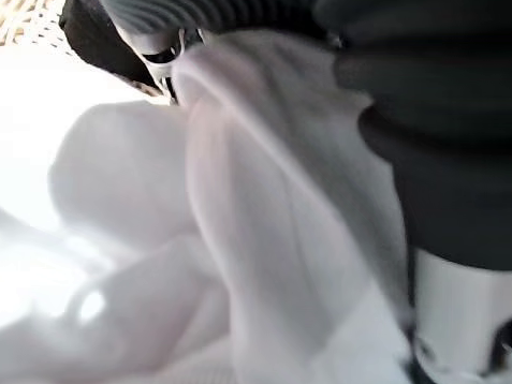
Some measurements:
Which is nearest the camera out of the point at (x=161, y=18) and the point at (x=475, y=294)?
point at (x=475, y=294)
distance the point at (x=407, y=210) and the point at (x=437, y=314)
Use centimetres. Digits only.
2.4
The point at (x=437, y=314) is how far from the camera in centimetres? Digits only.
7.2
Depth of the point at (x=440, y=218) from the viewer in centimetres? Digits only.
6.4
